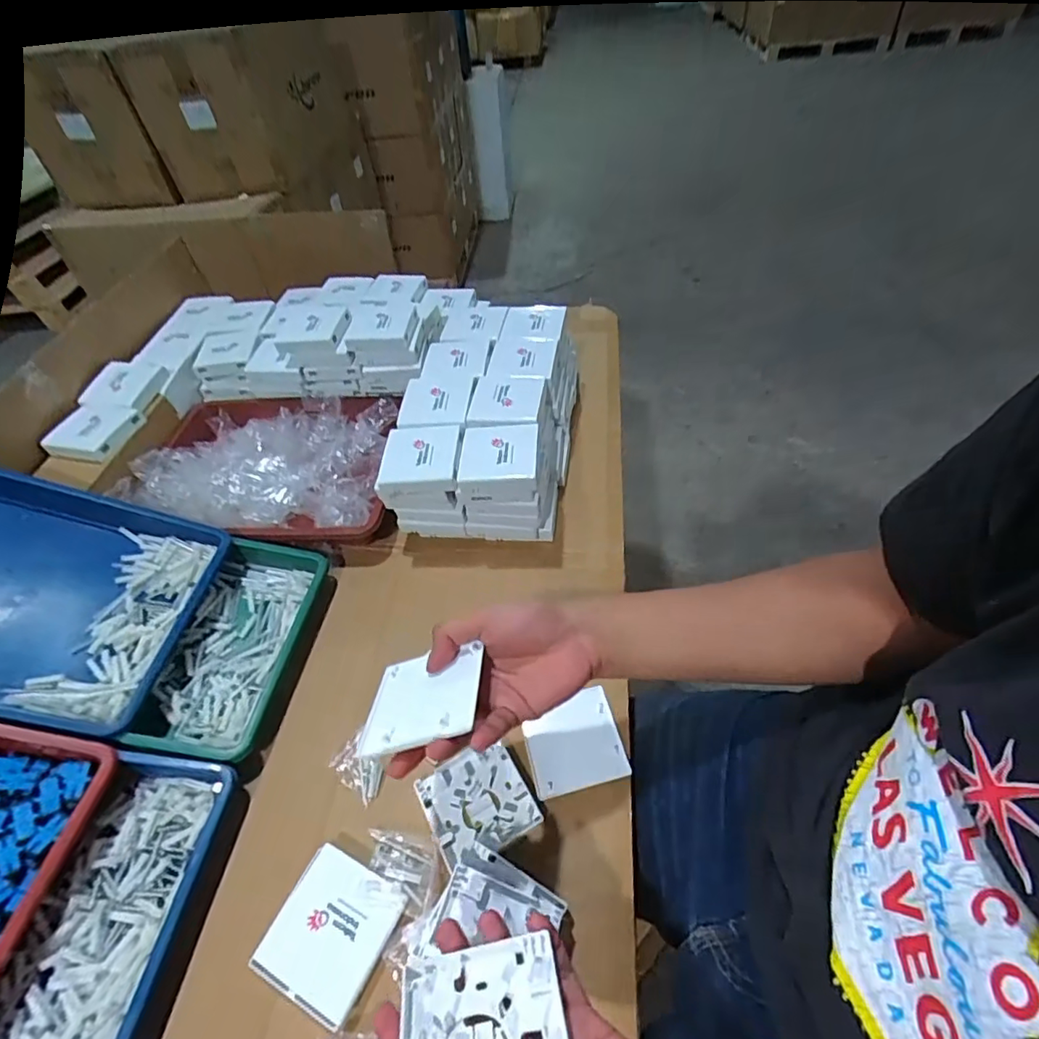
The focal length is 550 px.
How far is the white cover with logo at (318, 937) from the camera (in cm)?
42.3
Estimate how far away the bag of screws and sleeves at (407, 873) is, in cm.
45.1
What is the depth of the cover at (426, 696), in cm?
39.2
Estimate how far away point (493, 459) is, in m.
0.59
